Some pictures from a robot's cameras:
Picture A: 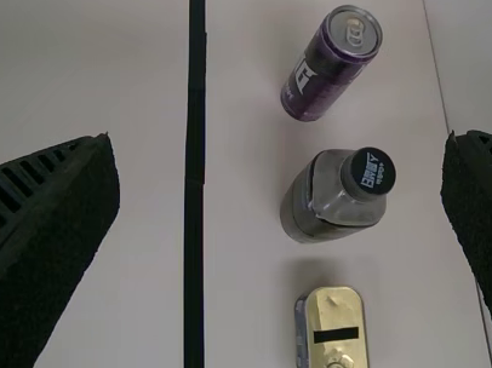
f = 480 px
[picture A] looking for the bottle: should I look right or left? right
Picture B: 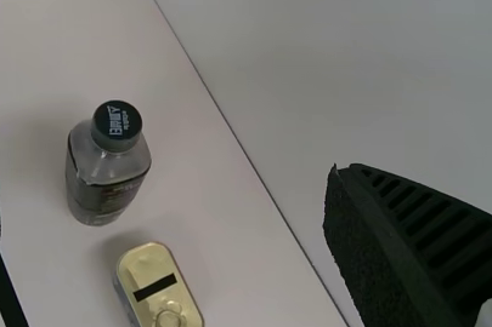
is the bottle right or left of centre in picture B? left
